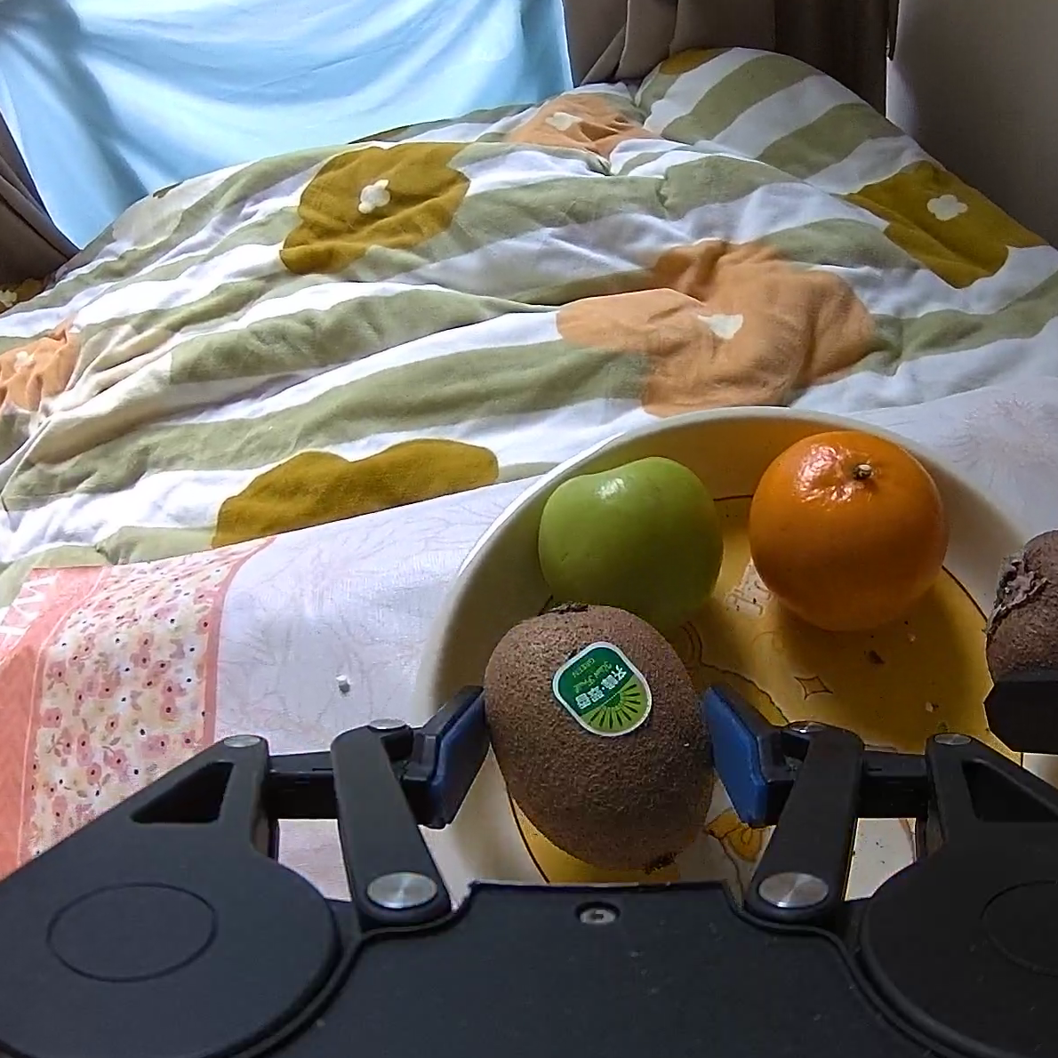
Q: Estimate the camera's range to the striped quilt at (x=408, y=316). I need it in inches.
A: Looks like 24.2 inches.
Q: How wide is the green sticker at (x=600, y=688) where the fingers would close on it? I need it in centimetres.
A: About 2.0 centimetres, judging by the image.
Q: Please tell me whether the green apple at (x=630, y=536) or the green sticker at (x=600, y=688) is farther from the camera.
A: Looks like the green apple.
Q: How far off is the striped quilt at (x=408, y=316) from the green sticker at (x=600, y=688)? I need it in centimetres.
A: It comes to 58.1 centimetres.
